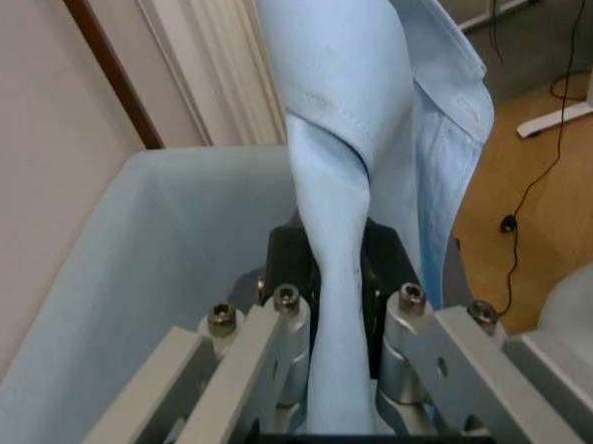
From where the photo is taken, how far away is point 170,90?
1133mm

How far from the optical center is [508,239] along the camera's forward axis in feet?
3.784

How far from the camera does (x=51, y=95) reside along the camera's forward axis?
24.75 inches

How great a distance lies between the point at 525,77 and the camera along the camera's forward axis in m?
1.625

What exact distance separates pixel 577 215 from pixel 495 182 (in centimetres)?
27.6

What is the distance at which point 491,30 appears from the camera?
6.445ft

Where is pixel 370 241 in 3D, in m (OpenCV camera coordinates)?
(0.028, 0.005, 0.121)

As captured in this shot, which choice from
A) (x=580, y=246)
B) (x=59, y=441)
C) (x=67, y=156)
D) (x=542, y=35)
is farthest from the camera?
(x=542, y=35)

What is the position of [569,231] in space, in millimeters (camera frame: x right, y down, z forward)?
(942, 25, 1101)

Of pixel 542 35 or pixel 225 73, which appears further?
pixel 542 35

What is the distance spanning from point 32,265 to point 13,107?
0.700 feet

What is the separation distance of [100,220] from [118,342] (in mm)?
206

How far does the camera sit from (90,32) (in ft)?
2.450

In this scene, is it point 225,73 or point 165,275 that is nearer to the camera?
point 165,275

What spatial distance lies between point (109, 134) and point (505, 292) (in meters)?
1.212

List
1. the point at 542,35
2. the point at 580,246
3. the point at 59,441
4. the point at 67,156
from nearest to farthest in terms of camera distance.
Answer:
the point at 59,441
the point at 67,156
the point at 580,246
the point at 542,35

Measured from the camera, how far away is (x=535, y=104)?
1.495 m

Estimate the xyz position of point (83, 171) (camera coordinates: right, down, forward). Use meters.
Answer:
(-0.437, -0.077, 0.653)

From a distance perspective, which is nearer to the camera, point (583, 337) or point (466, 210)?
point (583, 337)

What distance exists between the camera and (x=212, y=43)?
115.7 cm

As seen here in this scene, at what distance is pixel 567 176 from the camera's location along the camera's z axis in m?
1.229

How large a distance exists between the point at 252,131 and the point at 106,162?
69.3 centimetres

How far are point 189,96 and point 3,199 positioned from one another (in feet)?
2.483
